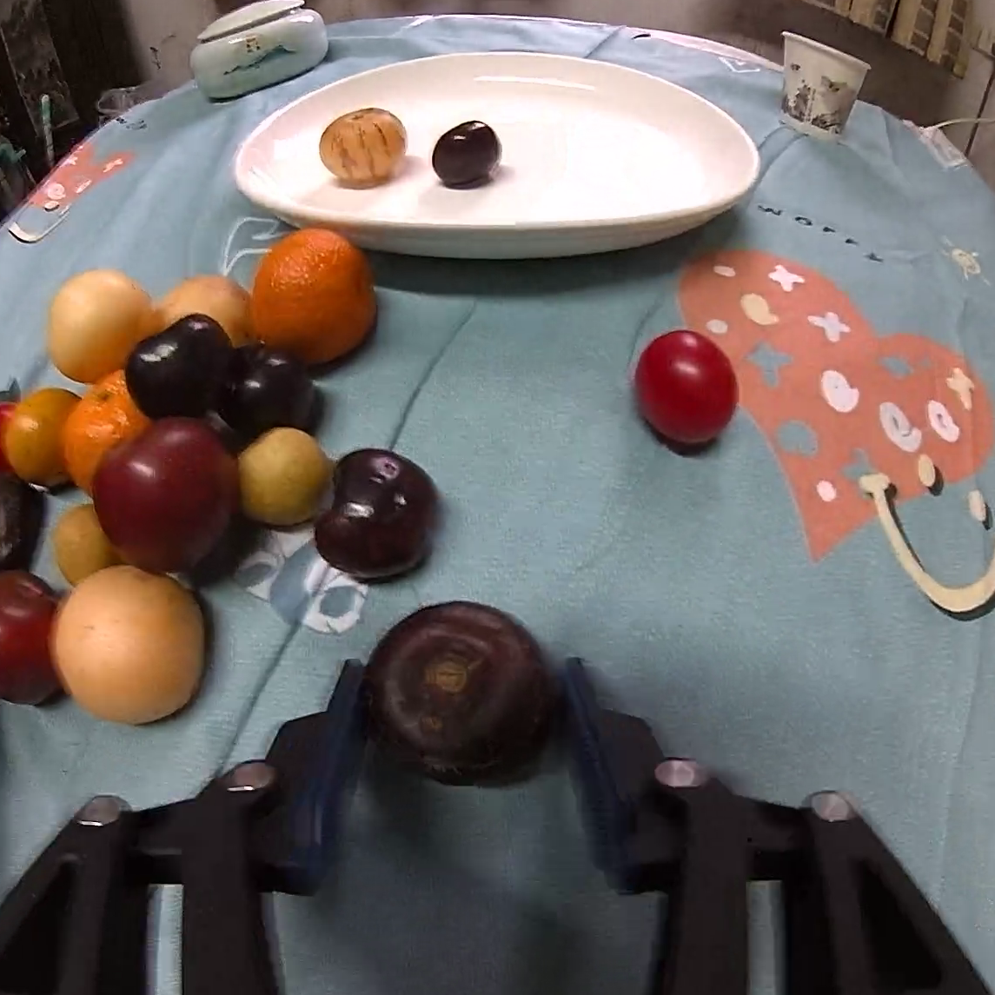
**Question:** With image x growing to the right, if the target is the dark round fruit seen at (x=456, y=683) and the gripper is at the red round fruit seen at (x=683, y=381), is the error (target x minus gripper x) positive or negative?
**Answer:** negative

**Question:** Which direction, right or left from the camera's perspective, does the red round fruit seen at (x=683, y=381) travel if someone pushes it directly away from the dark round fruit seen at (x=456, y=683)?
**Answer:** right

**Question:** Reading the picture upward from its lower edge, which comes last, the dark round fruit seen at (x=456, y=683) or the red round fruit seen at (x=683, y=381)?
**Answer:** the red round fruit

